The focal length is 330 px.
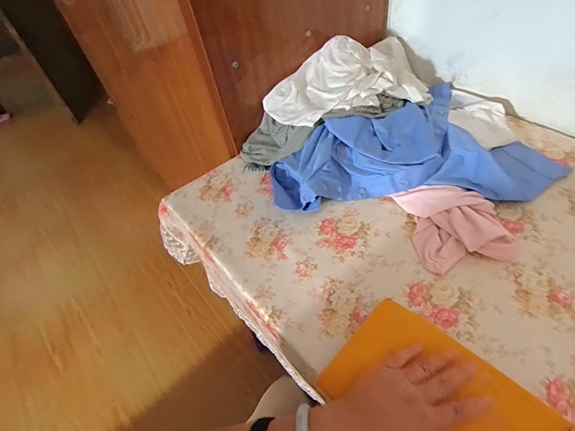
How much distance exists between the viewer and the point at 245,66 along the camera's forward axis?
66.2 centimetres

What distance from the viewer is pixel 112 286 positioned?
58.25 inches

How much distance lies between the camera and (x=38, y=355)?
50.80 inches

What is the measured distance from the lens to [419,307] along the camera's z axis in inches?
17.56

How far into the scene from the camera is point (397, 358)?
374mm

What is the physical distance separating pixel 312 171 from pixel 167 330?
1.082 metres

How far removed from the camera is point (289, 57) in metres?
0.739

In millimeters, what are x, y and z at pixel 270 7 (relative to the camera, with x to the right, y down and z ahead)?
(-30, -400, 634)

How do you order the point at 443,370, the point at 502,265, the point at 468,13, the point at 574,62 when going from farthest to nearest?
the point at 468,13 → the point at 574,62 → the point at 502,265 → the point at 443,370

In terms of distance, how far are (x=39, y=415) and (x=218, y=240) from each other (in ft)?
3.799

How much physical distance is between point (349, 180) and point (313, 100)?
20.2 centimetres

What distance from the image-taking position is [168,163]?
1.764 metres

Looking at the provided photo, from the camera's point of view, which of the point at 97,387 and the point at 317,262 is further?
the point at 97,387

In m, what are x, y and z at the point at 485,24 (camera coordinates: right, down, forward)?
(0.439, -0.425, 0.692)

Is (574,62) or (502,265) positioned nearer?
(502,265)

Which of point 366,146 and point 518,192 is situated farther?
point 366,146

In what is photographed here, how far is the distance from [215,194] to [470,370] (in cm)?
52.2

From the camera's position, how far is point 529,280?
1.449 ft

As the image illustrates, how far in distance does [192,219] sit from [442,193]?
1.487 feet

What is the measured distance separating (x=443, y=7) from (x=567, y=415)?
81.6cm

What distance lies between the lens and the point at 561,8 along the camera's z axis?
57.8cm

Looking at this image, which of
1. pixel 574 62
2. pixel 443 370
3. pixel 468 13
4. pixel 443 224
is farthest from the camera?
pixel 468 13

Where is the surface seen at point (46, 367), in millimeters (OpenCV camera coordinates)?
(-881, 560, 1278)
